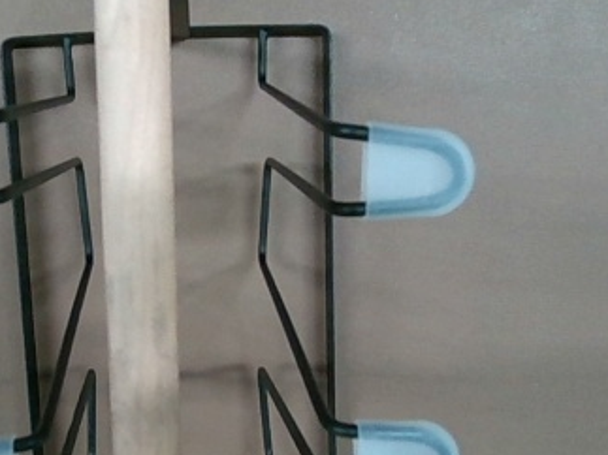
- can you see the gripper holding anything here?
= no, there aren't any gripper fingers clearly in view, so i can't see it holding anything.
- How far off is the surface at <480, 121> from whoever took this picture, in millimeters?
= 315
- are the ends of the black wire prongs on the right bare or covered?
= they're covered with pale blue, see-through looking tips.
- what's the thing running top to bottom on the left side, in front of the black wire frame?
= it's a plain, light-coloured wooden bar.
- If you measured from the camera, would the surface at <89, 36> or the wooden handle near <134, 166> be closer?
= wooden handle near <134, 166>
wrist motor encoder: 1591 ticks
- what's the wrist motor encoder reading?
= the wrist motor encoder reads 1591 ticks.
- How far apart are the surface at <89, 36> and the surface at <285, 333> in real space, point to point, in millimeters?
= 149
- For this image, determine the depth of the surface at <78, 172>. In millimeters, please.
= 293
